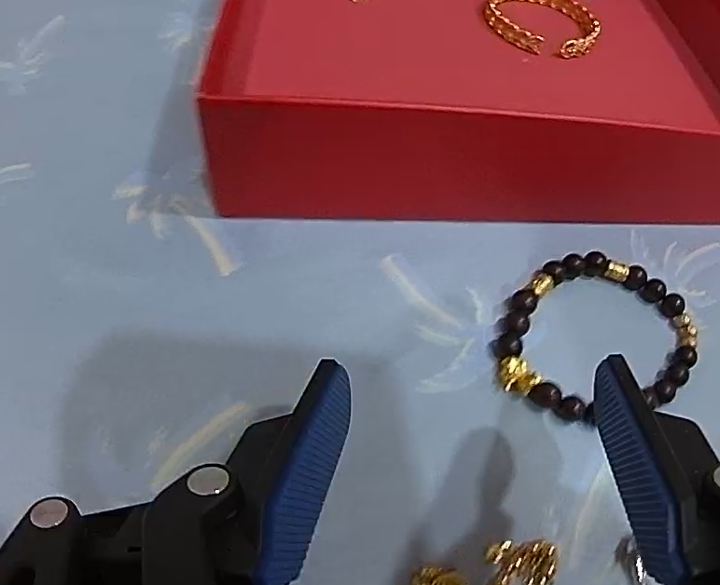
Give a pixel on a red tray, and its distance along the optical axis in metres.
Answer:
(525,173), 0.165 metres

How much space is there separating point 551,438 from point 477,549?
0.04m

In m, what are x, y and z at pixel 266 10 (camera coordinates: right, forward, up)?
(-0.048, 0.241, 0.128)

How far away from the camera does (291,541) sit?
0.08 meters

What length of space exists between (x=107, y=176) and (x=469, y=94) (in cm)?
14.6

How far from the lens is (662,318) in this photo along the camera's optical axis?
0.17m

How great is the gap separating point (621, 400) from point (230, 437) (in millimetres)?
96

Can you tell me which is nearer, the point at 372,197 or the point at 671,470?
the point at 671,470

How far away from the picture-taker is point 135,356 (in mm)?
154

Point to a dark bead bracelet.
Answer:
[600, 346]

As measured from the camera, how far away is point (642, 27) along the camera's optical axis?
10.55 inches

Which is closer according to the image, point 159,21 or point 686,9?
point 159,21

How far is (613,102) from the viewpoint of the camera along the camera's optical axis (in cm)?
22.9

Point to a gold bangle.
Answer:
(541, 21)

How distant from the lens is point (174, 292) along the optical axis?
0.543 feet

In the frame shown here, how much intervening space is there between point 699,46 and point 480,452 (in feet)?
0.84

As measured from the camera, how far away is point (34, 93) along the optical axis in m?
0.21

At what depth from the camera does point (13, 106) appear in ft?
0.66

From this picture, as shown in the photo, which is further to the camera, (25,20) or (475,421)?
(25,20)

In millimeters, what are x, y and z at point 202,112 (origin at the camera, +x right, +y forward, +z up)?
(-43, 142, 46)
